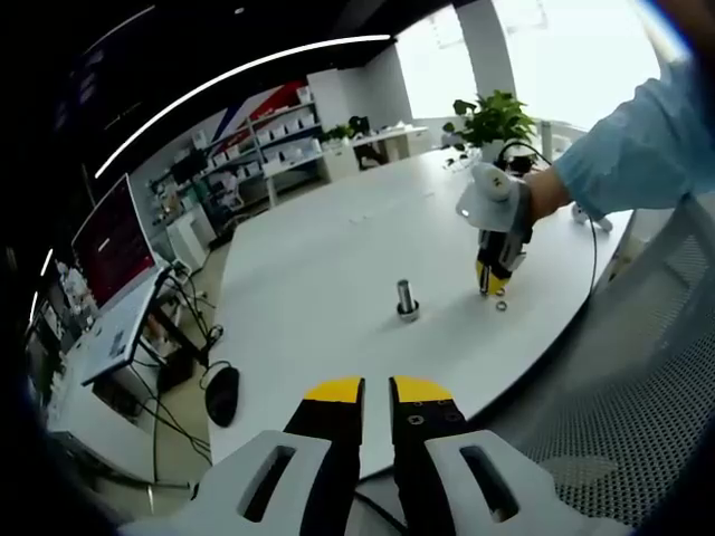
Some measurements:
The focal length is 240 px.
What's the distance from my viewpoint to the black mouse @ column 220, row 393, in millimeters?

I'd say 295 mm.

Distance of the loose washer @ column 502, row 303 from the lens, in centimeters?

Roughly 34.0 cm.

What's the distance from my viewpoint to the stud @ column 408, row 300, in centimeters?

35.1 cm.

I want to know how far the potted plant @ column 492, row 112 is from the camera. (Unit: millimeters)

Its depth is about 719 mm.

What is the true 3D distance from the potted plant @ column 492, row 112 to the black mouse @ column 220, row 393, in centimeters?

Approximately 121.9 cm.

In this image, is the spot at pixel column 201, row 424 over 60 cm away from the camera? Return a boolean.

true

